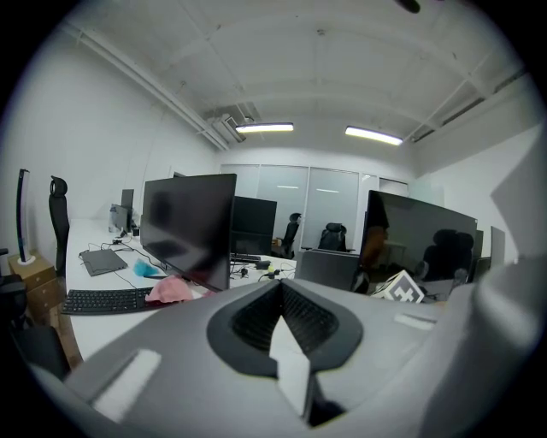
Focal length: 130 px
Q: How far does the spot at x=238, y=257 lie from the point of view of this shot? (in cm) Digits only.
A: 90.4
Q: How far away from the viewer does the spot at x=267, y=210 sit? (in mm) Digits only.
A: 840
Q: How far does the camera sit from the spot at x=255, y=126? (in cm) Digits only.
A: 216.6
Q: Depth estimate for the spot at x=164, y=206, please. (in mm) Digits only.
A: 449
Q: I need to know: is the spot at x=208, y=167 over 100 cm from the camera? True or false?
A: True.
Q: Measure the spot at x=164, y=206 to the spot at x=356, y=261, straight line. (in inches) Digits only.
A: 31.7
